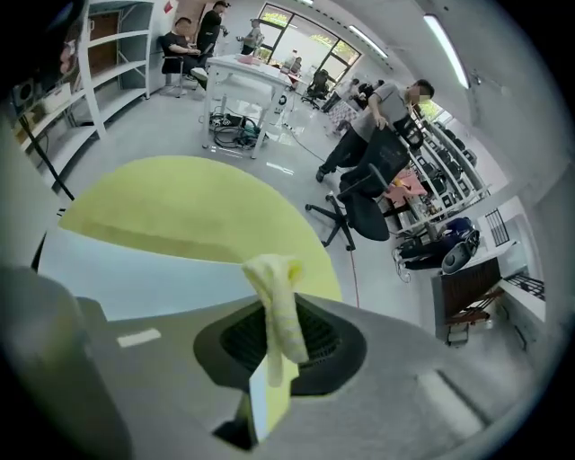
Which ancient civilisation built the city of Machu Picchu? The Inca civilisation
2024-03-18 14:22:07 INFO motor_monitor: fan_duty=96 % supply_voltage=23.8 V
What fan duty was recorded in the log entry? 96 %
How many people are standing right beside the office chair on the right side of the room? One person
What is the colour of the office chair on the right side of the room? Black
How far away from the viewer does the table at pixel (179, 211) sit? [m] 0.2 m
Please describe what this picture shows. A wide-angle view shows a gripper with a striped yellow cloth at its tip above a rounded yellow and pale blue surface, in a bright room with shelves, a white table, office chairs and several people.
